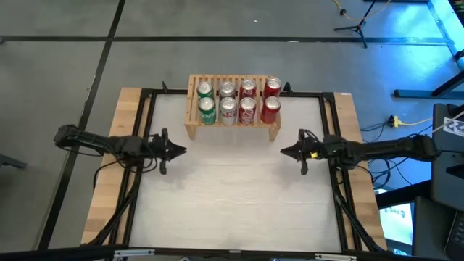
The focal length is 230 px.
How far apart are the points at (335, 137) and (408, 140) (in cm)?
23.5
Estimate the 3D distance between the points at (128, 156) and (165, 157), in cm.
16.4
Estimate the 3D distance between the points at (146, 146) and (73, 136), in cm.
26.7
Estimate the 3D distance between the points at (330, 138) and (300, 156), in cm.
13.4
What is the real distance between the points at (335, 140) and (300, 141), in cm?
14.1
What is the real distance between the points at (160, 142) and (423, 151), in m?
0.915
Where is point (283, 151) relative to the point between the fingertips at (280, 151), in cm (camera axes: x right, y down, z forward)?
0.7, -0.1, -0.9
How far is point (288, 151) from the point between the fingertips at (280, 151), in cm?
3.1
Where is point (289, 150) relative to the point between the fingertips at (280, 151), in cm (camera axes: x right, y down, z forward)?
3.4, -0.3, -0.4
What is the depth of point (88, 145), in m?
0.908
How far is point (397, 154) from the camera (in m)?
0.832
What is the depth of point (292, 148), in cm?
92.0
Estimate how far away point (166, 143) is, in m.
0.914
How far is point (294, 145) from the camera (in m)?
0.916
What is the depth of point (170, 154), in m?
0.880
